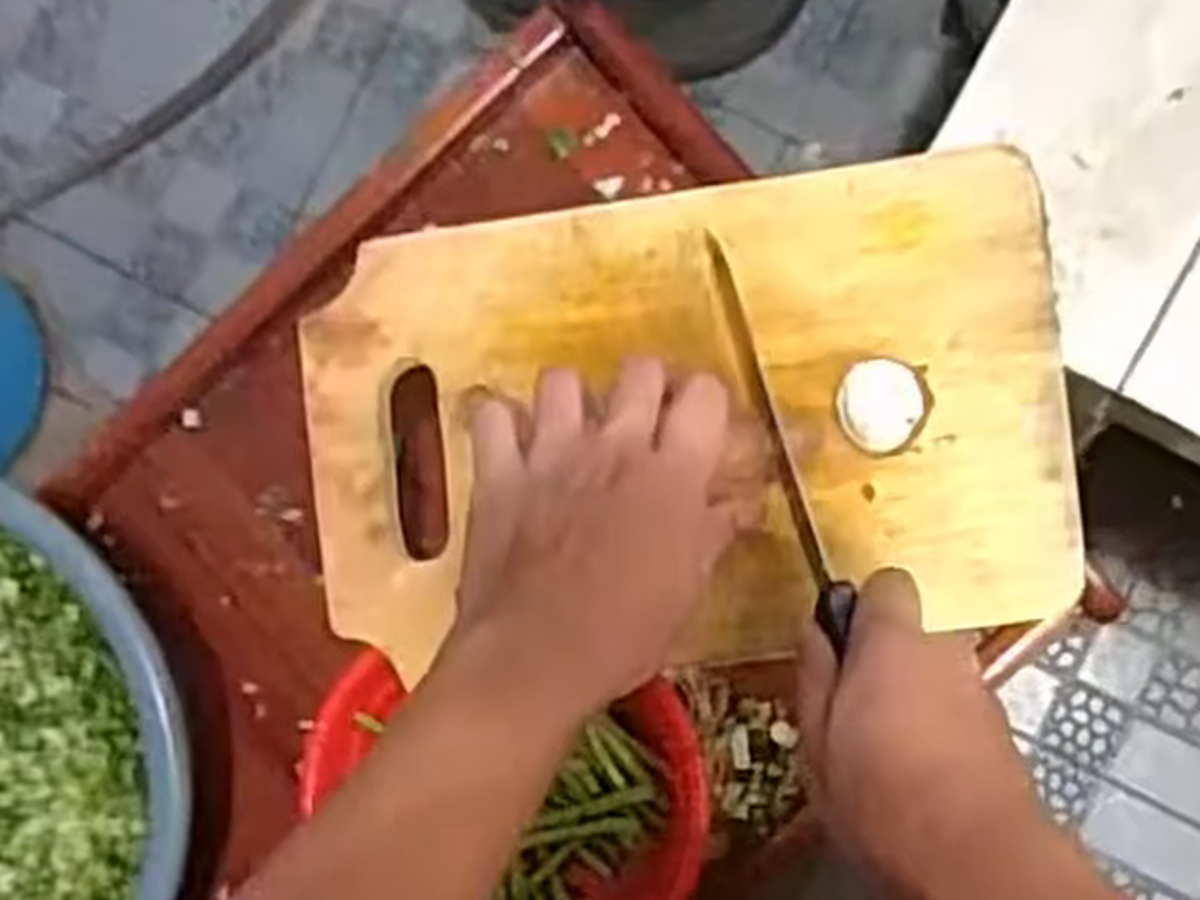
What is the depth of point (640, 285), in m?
0.55
